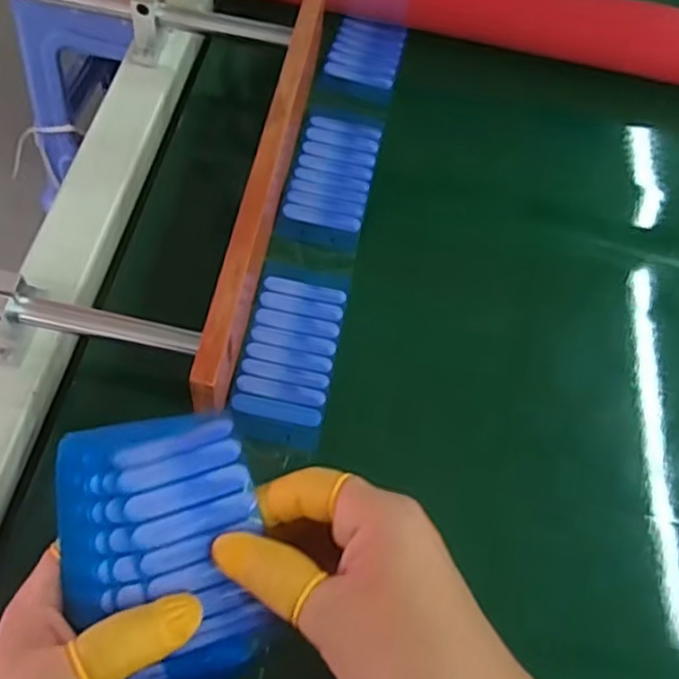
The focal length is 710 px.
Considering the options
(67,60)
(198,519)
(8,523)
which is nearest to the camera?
(198,519)

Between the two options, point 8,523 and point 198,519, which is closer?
point 198,519

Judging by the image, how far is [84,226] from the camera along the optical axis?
1.438 feet

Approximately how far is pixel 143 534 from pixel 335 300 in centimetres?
19.9

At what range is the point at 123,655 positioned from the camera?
269mm

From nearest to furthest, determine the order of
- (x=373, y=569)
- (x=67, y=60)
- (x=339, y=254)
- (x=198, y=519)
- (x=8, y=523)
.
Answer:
1. (x=373, y=569)
2. (x=198, y=519)
3. (x=8, y=523)
4. (x=339, y=254)
5. (x=67, y=60)

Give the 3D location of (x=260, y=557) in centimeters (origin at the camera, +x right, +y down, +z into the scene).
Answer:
(-3.2, 8.6, 28.3)

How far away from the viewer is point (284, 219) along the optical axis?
1.522 ft

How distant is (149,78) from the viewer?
0.49m

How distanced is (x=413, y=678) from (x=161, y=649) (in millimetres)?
98

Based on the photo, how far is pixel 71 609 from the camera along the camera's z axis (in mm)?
287

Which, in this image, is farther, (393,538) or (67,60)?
(67,60)

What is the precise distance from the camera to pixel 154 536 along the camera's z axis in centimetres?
28.9

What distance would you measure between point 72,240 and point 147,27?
0.541ft

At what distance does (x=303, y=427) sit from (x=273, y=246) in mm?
125

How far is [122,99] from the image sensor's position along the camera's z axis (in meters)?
0.48

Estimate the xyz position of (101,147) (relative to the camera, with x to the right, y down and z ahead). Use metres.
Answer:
(-0.157, -0.126, 0.459)

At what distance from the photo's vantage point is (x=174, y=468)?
0.981 ft

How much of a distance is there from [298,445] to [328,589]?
0.13 meters

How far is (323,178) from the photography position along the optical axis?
1.580 ft

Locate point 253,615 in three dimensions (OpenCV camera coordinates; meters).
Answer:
(-0.037, 0.117, 0.304)

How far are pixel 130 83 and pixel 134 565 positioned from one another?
0.34 m

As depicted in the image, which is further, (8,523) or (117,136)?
(117,136)
